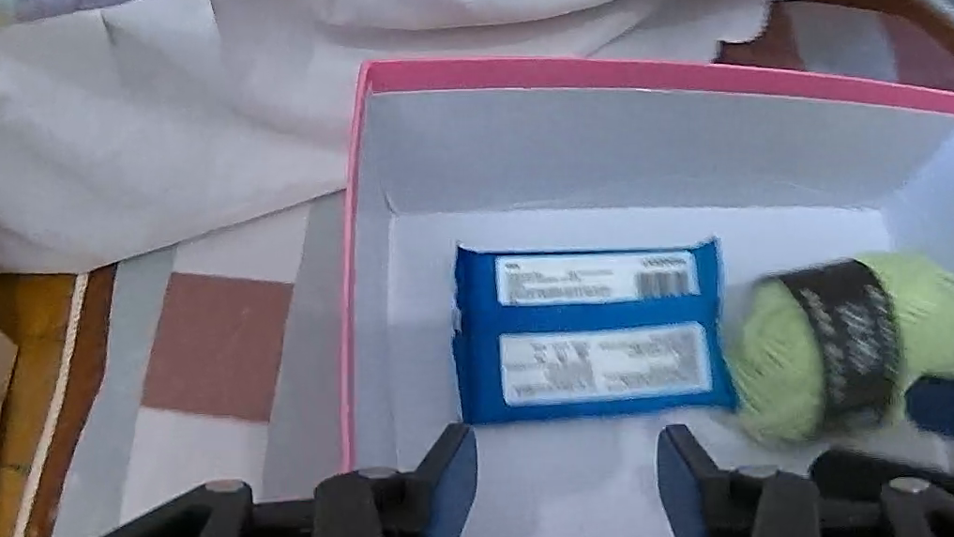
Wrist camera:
Q1. If the gripper drifted off the blue wipes pack and ended up over the green yarn ball, which way did it drift, right or left?
A1. right

Q2. Is it wrong to say that the green yarn ball sits right of the blue wipes pack from the camera's point of view?
A2. no

